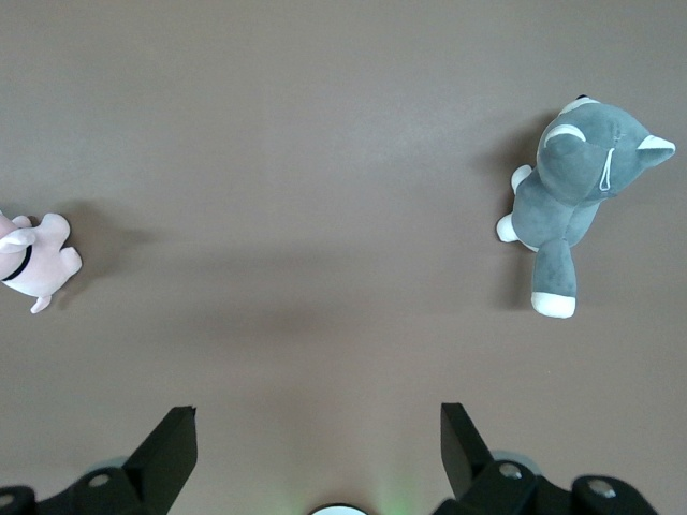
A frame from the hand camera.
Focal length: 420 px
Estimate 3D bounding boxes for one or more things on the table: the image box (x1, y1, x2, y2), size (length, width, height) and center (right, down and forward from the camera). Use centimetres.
1. gray plush husky toy: [497, 97, 675, 318], [24.5, 12.6, 15.2], [26.3, -6.3, 52.9] cm

